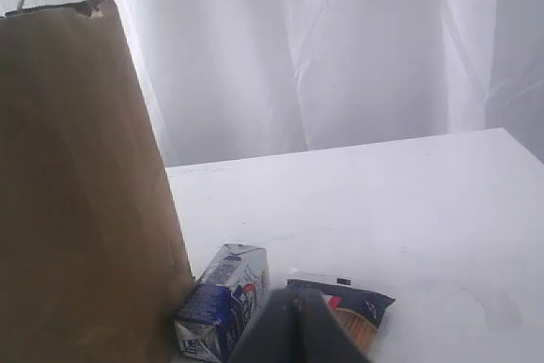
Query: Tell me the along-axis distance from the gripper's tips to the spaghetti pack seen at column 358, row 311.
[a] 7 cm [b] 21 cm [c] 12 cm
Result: b
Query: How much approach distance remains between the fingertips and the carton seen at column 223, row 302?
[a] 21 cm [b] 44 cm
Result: a
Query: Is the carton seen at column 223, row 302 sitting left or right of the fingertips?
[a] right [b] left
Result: b
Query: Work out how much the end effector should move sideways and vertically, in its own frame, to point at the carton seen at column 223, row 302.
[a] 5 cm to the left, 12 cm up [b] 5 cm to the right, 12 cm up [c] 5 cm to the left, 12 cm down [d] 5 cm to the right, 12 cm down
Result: c
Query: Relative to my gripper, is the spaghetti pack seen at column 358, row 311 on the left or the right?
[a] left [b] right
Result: b
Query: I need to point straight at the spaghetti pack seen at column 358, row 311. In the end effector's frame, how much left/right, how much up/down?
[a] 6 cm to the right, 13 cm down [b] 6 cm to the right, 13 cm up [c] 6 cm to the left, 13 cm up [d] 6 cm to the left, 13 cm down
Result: a
